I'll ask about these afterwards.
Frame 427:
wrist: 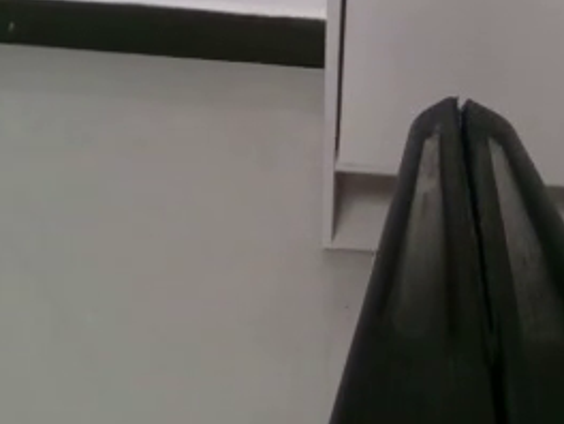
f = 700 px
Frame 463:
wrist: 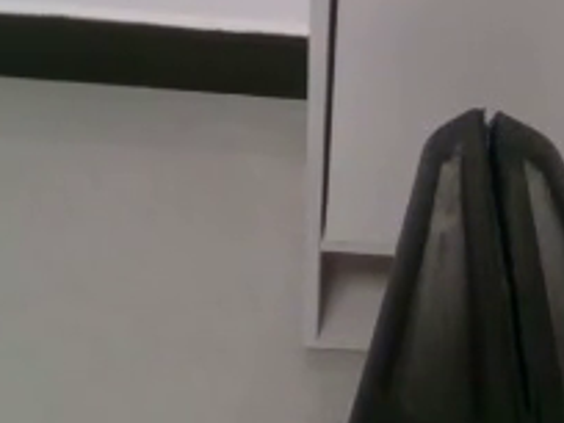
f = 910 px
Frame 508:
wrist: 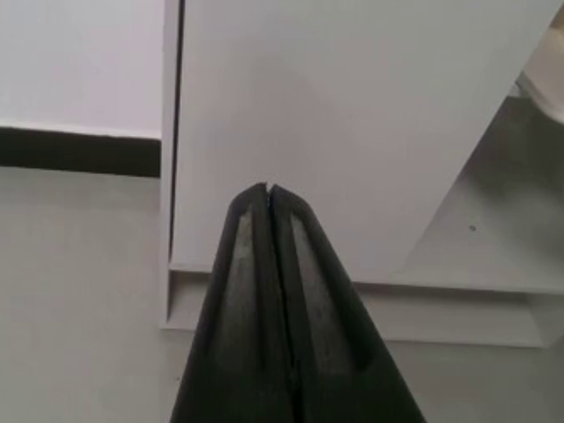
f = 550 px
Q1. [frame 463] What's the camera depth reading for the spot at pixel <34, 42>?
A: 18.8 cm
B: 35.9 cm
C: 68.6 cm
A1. C

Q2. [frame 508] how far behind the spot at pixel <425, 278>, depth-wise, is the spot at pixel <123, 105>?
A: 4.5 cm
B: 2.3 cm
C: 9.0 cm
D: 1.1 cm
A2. C

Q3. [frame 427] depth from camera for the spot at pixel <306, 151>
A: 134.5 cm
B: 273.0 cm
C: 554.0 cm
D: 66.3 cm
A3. D

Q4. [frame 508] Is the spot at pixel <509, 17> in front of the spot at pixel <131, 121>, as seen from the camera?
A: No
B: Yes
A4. B

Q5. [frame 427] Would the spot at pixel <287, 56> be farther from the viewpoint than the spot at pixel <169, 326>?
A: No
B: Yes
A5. B

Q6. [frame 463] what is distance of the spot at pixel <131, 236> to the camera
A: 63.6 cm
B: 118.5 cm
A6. A

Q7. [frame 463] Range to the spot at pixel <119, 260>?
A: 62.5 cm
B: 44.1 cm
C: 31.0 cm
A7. A

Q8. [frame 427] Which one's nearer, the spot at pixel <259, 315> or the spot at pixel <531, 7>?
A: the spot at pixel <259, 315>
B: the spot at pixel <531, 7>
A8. B

